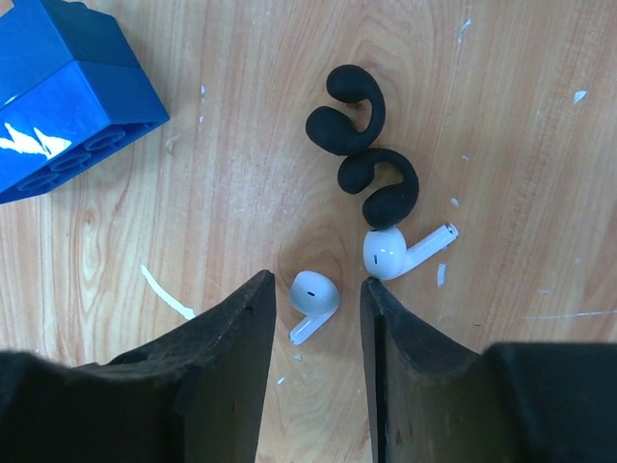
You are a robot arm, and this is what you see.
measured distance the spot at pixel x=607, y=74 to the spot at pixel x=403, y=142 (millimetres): 62
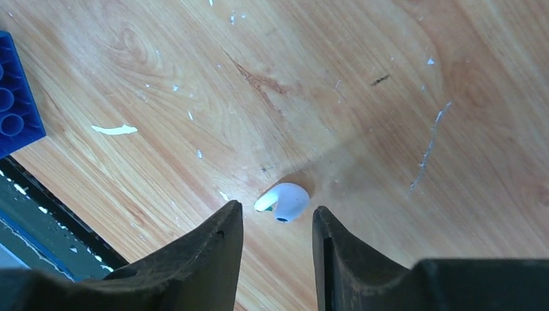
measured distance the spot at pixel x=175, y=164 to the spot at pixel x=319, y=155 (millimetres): 83
